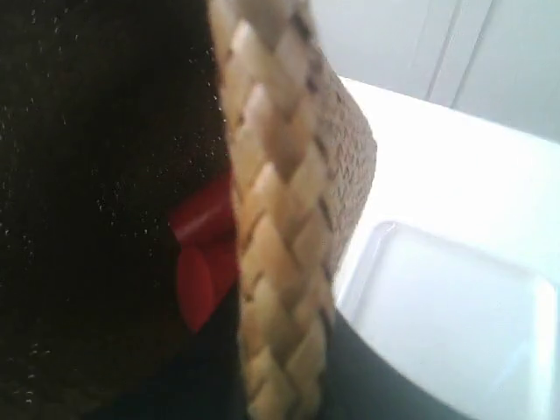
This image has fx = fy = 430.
Prompt: Give me the depth of pixel (484, 154). No need to be exact. Tell me briefly.
Response: 583 mm from the camera.

Prompt: Give me the depth of pixel (493, 34). No need to be exact. Tell me briefly.
Response: About 567 mm from the camera.

Prompt: How far does the camera sit from pixel (496, 135)? No need to be exact. Answer in a sentence.
Response: The camera is 610 mm from pixel (496, 135).

Prompt: How far is pixel (339, 294) away from pixel (477, 55)? No need to be exact. Answer in a sentence.
Response: I'd say 383 mm.

Prompt: What distance is pixel (477, 55) from the camera at? No need to be exact. Tell me briefly.
Response: Somewhere near 588 mm.

Prompt: Tell me how much more distant pixel (486, 156) is than pixel (339, 294). No need to be exact. Tell me briefly.
Response: 137 mm, approximately.

Prompt: How much distance lies between pixel (378, 25) and pixel (486, 156), point to point? No need to be exact. Answer in a sentence.
Response: They're about 248 mm apart.

